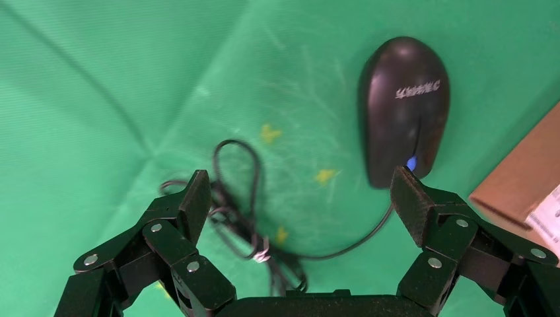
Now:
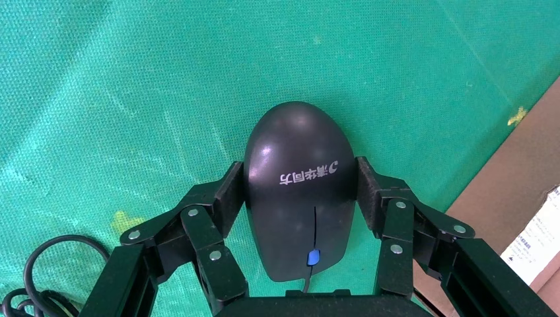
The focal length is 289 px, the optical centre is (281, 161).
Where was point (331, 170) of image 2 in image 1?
[435, 87]
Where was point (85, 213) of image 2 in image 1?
[244, 124]
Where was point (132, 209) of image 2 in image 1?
[275, 123]
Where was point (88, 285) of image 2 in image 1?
[242, 179]
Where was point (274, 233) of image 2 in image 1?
[383, 141]
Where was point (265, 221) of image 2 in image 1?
[377, 131]
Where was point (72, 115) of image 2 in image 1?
[243, 47]
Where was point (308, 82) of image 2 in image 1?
[409, 23]
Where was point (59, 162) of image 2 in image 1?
[231, 84]
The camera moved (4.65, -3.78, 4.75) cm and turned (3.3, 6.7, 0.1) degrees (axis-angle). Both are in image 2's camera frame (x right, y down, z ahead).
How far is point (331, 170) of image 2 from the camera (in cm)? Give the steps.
In image 1: (435, 87)
Lens distortion: small
With the camera's turn undone = (435, 87) rotated by (-3.3, -6.7, -0.1) degrees = (392, 108)
Disparity in y = 108 − 170 = -62 px
Pixels from centre = 108 − 161 = -53 px
Depth = (focal length × move down − pixels from centre × move ahead) / disparity = (289 × (-3.78) − (-53) × 4.75) / (-62) = (-1092.42 − (-251.75)) / (-62) = -840.67 / (-62) = 13.6 cm
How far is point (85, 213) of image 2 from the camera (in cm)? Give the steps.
In image 1: (244, 124)
Lens distortion: small
With the camera's turn undone = (244, 124) rotated by (-3.3, -6.7, -0.1) degrees = (209, 140)
Disparity in x = 209 − 85 = 124 px
Pixels from centre = 209 − 281 = -72 px
Depth = (focal length × move right − pixels from centre × move ahead) / disparity = (289 × 4.65 − (-72) × 4.75) / 124 = (1343.85 − (-342)) / 124 = 1685.85 / 124 = 13.6 cm
